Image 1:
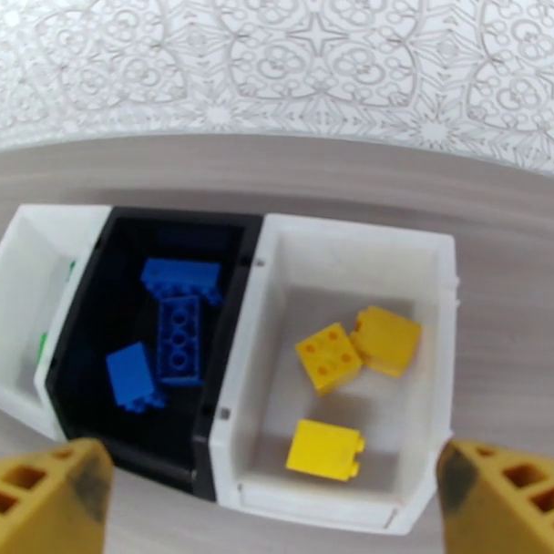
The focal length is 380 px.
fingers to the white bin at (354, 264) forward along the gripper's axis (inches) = 6.7
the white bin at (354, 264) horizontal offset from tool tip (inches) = right 1.9
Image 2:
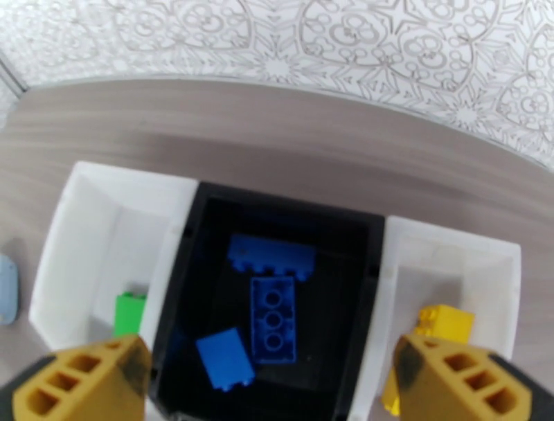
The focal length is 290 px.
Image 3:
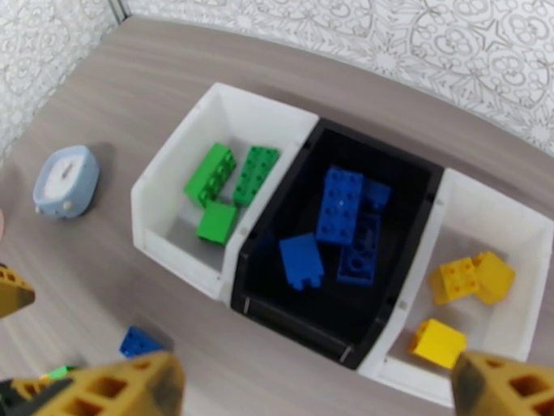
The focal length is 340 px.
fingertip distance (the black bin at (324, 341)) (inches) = 6.9
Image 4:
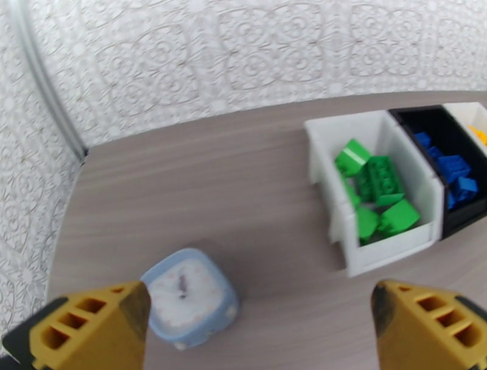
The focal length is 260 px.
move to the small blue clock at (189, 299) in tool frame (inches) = left 2.6, down 4.8 and forward 3.2
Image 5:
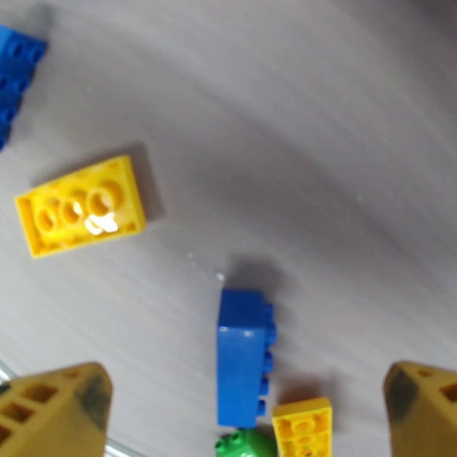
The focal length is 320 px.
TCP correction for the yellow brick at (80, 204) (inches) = left 3.0 and up 1.6
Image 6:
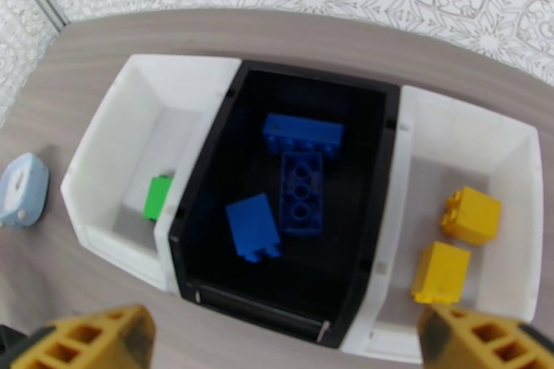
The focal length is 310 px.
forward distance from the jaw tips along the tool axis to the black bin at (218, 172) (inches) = 5.0
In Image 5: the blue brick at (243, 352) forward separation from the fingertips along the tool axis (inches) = 1.0
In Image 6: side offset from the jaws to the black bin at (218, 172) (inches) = left 2.0
